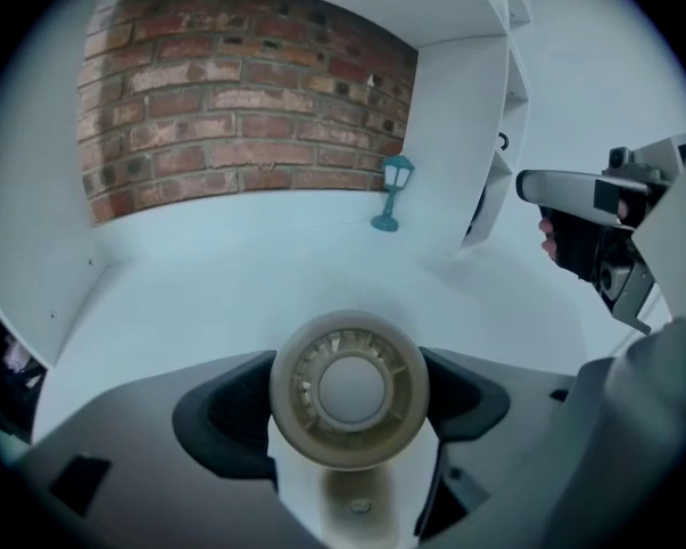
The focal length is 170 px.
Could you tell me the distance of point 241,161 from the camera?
0.31 meters

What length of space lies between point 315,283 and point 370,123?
48.3 centimetres

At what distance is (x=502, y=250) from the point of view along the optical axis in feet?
1.58

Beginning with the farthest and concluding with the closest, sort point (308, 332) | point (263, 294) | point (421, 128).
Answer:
point (421, 128) > point (263, 294) > point (308, 332)

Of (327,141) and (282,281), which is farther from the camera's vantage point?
(327,141)

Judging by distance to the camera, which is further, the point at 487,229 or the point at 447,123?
the point at 487,229

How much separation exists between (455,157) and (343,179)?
0.30m

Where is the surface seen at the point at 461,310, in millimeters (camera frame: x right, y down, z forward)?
(189, 59, 242)

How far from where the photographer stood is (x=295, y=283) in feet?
0.81

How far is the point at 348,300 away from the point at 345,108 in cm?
47.4

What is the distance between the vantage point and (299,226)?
1.269 ft

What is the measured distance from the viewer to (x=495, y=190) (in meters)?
0.41

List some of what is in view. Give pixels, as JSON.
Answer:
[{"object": "small beige fan", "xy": [348, 387]}]

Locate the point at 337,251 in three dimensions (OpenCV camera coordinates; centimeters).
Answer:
(-1.1, -4.5, 32.8)

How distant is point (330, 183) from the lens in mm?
451

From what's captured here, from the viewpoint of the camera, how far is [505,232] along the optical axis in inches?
18.70

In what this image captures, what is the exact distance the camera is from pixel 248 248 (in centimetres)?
29.6

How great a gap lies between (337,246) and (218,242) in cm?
23.8
